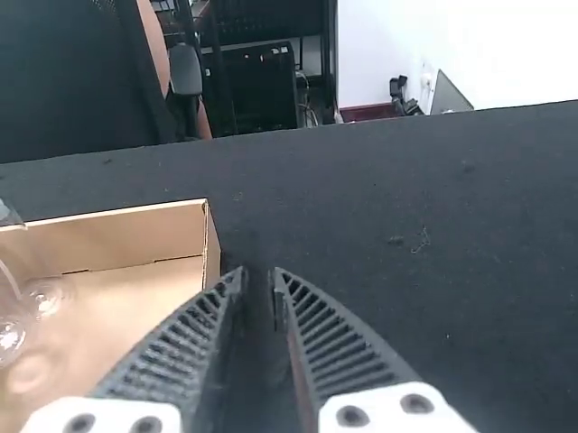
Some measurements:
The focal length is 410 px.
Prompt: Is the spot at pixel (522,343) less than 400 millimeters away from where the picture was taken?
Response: Yes.

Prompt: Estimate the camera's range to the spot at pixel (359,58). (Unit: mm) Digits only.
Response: 1471

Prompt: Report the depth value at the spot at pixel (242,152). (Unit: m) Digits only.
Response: 0.372

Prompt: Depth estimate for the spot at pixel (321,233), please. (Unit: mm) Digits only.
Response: 293

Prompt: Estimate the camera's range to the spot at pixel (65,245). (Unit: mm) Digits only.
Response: 275

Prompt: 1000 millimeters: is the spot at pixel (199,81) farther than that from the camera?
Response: No.

